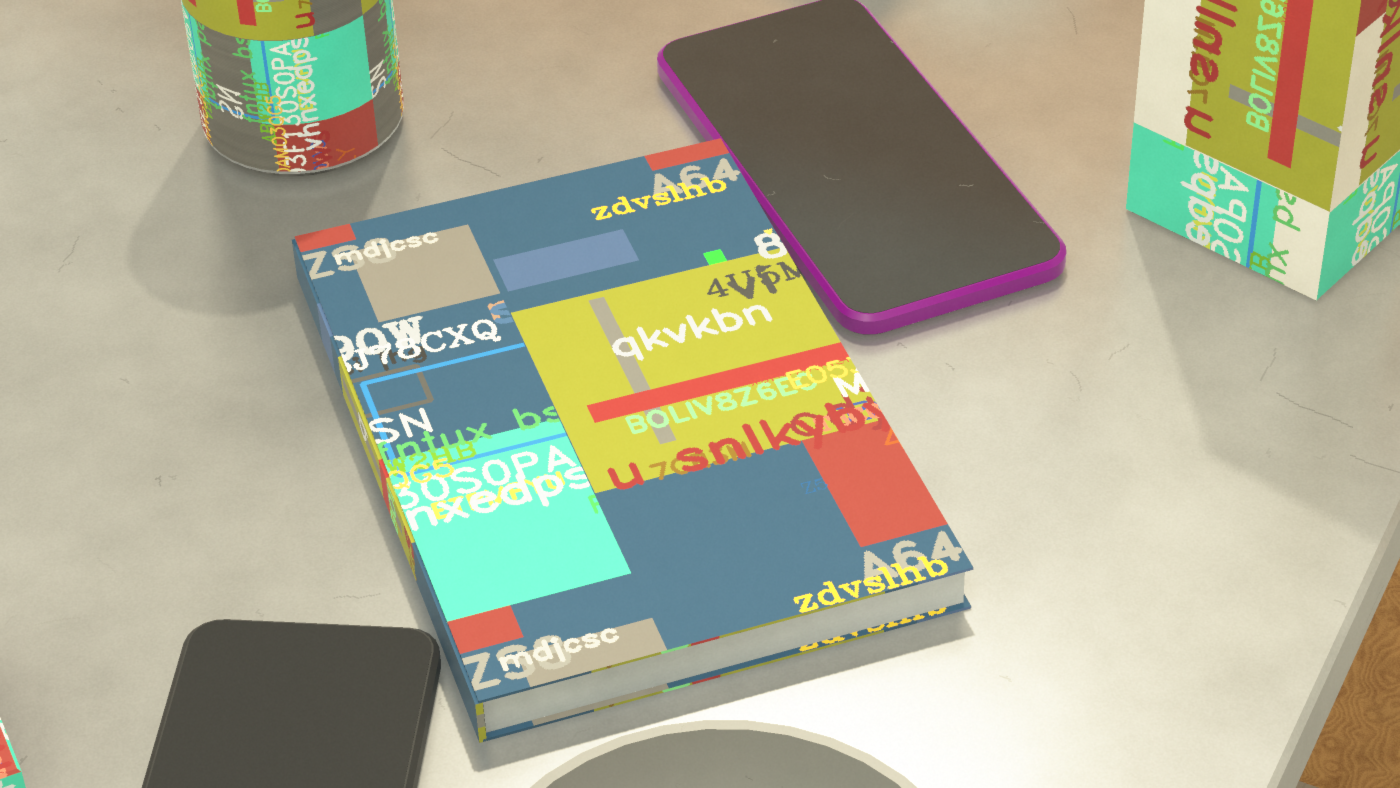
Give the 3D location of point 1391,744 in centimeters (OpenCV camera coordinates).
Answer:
(43.4, 22.0, 189.0)

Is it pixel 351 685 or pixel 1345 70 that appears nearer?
pixel 351 685

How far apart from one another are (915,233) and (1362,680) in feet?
3.37

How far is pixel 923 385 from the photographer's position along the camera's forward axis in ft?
2.90

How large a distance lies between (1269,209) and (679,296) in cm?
17.9

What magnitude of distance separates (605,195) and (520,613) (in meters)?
0.18

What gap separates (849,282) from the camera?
90.8 cm

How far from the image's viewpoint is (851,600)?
2.621 feet

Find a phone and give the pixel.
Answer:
[861, 165]

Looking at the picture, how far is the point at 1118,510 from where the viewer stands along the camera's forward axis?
84.5 centimetres

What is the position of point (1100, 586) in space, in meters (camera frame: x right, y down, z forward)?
(0.109, 0.053, 0.823)

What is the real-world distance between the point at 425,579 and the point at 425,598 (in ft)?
0.04

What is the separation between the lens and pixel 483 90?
39.33 inches

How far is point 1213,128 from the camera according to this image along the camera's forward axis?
899 millimetres

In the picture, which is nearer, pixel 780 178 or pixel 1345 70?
pixel 1345 70

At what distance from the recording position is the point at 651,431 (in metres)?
0.85

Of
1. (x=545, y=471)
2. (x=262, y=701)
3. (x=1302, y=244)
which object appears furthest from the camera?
(x=1302, y=244)

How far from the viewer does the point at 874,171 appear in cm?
94.8
